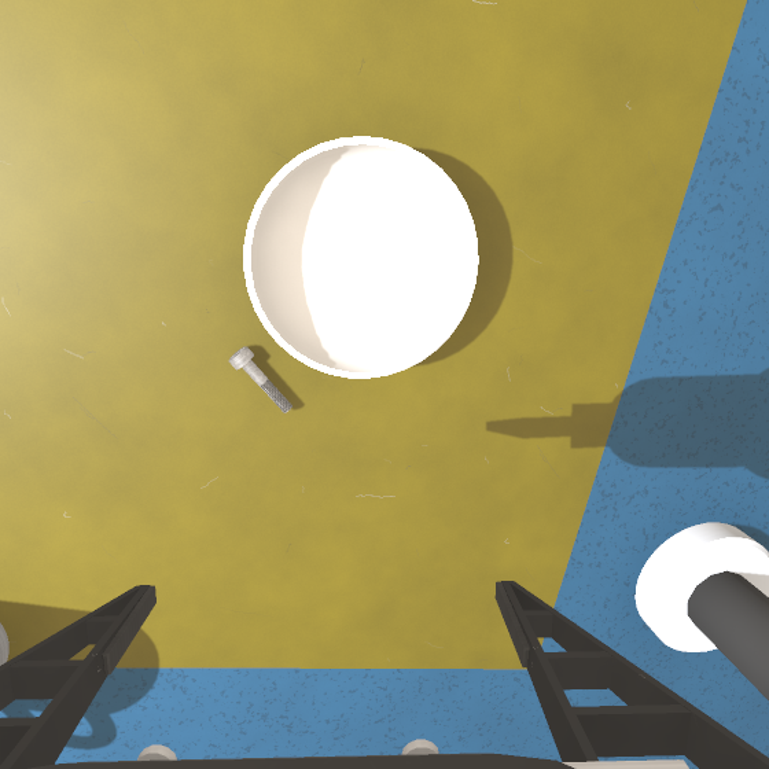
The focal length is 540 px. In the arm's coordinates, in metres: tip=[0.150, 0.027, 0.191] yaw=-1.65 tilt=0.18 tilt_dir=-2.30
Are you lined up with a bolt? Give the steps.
Bolt: pixel (258, 376)
Going straight down, the gripper lands at: (305, 395)
Offset right in the image ≈ -0.022 m
Offset up in the image ≈ 0.014 m
Image right, in the arm's axes = (cos(yaw), sin(yaw)) = (cos(-1.65), sin(-1.65)) = (-0.079, -0.997)
Image up, in the arm's axes = (-sin(yaw), cos(yaw)) = (0.997, -0.079)
Move = offset right · image right + offset up · image up = -0.022 · (-0.079, -0.997) + 0.014 · (0.997, -0.079) = (0.016, 0.021) m
Target = tip + move = (0.150, 0.027) + (0.016, 0.021) = (0.166, 0.048) m
Distance to move = √(0.016² + 0.021²) = 0.026 m
Lined up (within 0.02 m)? 0.026 ≥ 0.02, so no
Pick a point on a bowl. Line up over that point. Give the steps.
Bowl: pixel (360, 257)
Going straight down, the gripper lands at: (305, 395)
Offset right in the image ≈ 0.029 m
Offset up in the image ≈ 0.070 m
Image right, in the arm's axes = (cos(yaw), sin(yaw)) = (cos(-1.65), sin(-1.65)) = (-0.079, -0.997)
Image up, in the arm's axes = (-sin(yaw), cos(yaw)) = (0.997, -0.079)
Move = offset right · image right + offset up · image up = 0.029 · (-0.079, -0.997) + 0.070 · (0.997, -0.079) = (0.067, -0.034) m
Target = tip + move = (0.150, 0.027) + (0.067, -0.034) = (0.217, -0.007) m
Distance to move = √(0.067² + (-0.034)²) = 0.075 m
Lined up already (within 0.02 m)? 0.075 ≥ 0.02, so no
